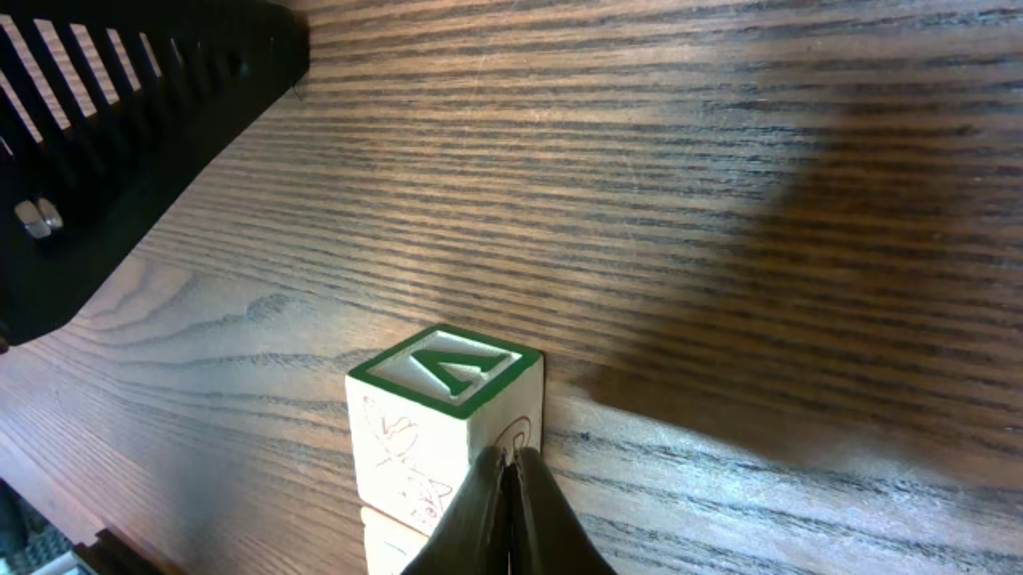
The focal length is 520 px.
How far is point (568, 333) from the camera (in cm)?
10.9
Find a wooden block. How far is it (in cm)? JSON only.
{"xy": [445, 393], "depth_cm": 10.1}
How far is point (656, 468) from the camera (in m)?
0.107
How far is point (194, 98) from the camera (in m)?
0.105
